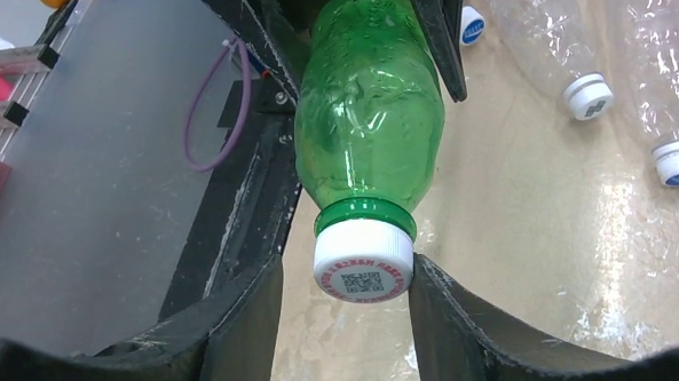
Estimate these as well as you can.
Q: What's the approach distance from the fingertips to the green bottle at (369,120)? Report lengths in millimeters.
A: 33 millimeters from the fingertips.
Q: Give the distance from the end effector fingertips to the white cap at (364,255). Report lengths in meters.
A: The gap is 0.027 meters.
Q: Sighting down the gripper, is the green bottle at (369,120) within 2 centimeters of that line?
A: nope
